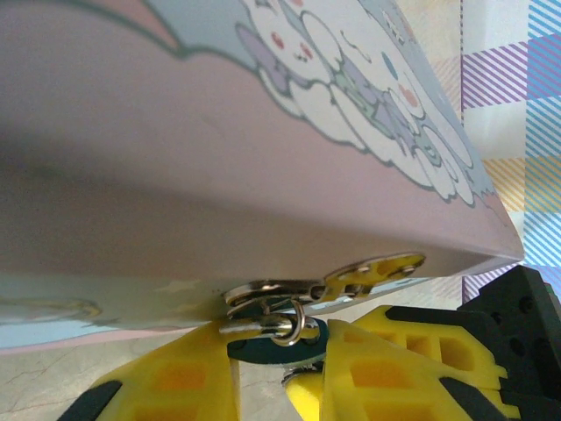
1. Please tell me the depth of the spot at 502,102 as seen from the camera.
approx. 21.6 in
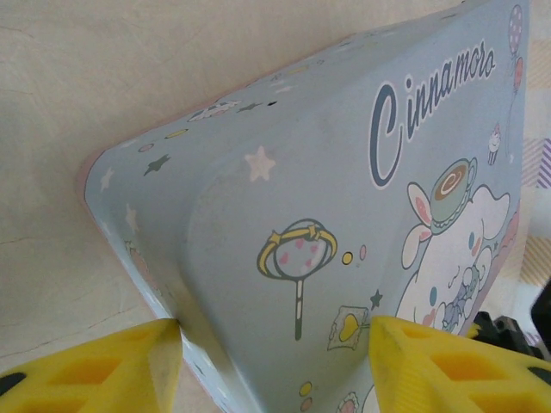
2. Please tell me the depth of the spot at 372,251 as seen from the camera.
approx. 3.4 in
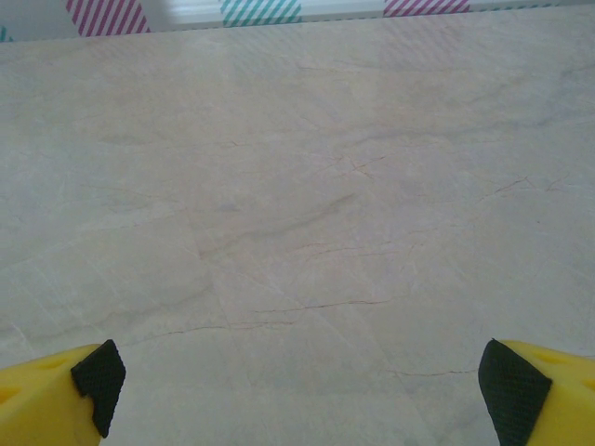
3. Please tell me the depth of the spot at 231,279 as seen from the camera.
approx. 7.4 in
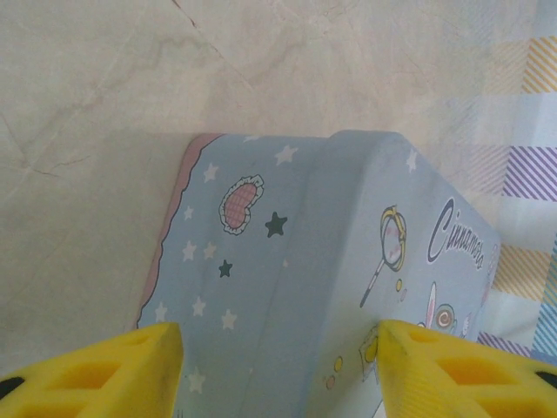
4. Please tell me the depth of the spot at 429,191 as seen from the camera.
approx. 3.9 in
